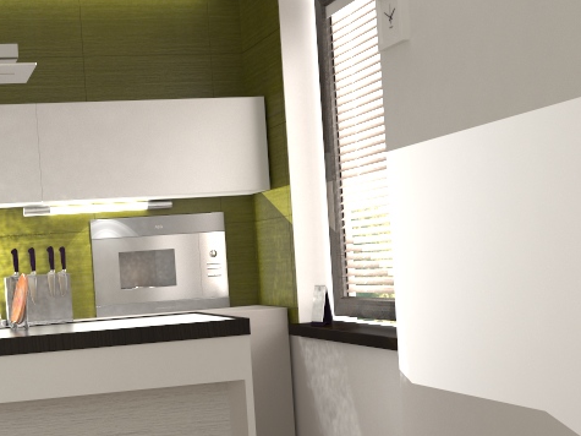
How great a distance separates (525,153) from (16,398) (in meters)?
1.62

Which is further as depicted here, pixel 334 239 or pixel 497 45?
pixel 334 239

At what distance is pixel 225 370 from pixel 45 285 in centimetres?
173

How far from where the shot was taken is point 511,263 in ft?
9.70

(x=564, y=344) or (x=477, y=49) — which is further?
(x=477, y=49)

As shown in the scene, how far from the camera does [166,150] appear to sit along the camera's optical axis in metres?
4.92

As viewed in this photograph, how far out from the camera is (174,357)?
3.37 metres

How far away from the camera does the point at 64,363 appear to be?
325 centimetres

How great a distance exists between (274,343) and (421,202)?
1.67m

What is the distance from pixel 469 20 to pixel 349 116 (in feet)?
5.33

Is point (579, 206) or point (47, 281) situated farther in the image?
point (47, 281)

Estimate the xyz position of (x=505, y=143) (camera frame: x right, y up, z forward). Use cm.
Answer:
(56, 19, 296)

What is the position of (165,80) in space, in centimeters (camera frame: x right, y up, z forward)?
(-61, 67, 528)

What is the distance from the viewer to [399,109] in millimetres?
3549

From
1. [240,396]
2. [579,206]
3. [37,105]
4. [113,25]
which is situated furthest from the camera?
[113,25]

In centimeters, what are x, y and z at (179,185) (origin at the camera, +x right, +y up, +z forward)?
(-51, 15, 493)

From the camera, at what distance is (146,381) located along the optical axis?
3.34m

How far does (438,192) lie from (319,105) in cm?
170

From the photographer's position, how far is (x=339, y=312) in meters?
4.81

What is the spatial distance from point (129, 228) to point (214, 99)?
0.74 meters

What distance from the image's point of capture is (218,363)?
342 cm

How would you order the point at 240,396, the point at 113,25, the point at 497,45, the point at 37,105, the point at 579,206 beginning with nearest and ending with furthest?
the point at 579,206
the point at 497,45
the point at 240,396
the point at 37,105
the point at 113,25

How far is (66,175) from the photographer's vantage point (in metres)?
4.76
